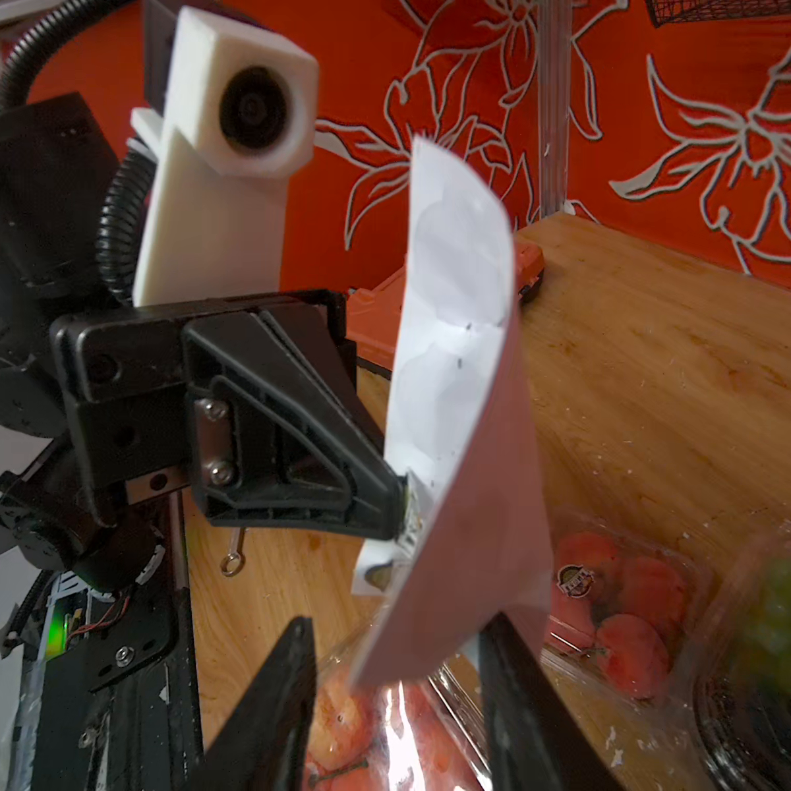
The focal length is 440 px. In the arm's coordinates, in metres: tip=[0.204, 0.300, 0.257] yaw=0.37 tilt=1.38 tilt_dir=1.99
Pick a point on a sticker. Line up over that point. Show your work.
Sticker: at (573, 575)
Where the gripper would land: below the image
Gap right in the image ≈ 0.072 m
Gap up in the image ≈ 0.118 m
Image right, in the arm's axes = (cos(yaw), sin(yaw)) = (cos(0.37), sin(0.37)) = (0.932, 0.362)
Image up, in the arm's axes = (-sin(yaw), cos(yaw)) = (-0.362, 0.932)
Move = gap right × image right + gap up × image up = 0.072 × (0.932, 0.362) + 0.118 × (-0.362, 0.932) = (0.024, 0.136) m
Goal = tip + move = (0.204, 0.300) + (0.024, 0.136) = (0.228, 0.436) m
Distance to move = √(0.024² + 0.136²) = 0.138 m
Already lined up (within 0.02 m)? 0.138 ≥ 0.02, so no
